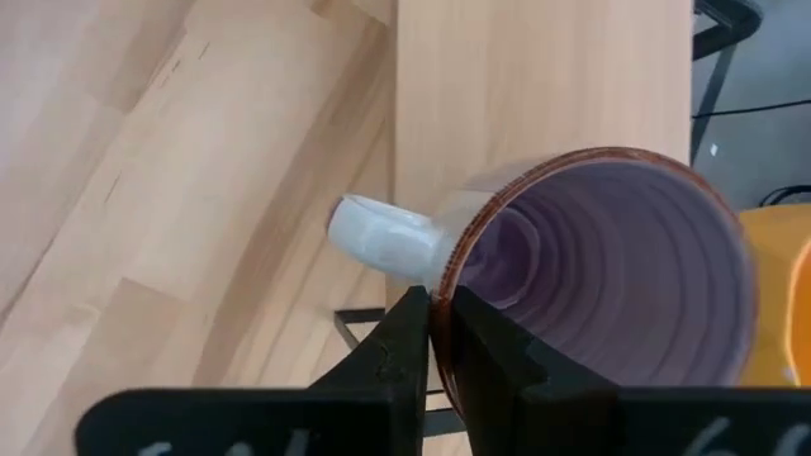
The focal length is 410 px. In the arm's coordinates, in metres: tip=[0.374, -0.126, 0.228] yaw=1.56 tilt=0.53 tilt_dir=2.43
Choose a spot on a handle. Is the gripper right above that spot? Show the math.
Handle: pixel (380, 242)
Going straight down, the gripper lands at: (312, 263)
Error right in the image: about -0.011 m (as if seen from straight overhead; perspective puts the point's pixel right of the landing spot)
Error up in the image: about 0.016 m
Image right, in the arm's axes = (cos(yaw), sin(yaw)) = (cos(1.56), sin(1.56)) = (0.011, 1.000)
Image up, in the arm's axes = (-sin(yaw), cos(yaw)) = (-1.000, 0.011)
Move = error right * image right + error up * image up = -0.011 * (0.011, 1.000) + 0.016 * (-1.000, 0.011) = (-0.016, -0.011) m
Goal = tip + move = (0.374, -0.126) + (-0.016, -0.011) = (0.358, -0.137) m
Length of the move = sqrt((-0.016)^2 + (-0.011)^2) = 0.019 m
Lined up (within 0.02 m)? 0.019 < 0.02, so yes
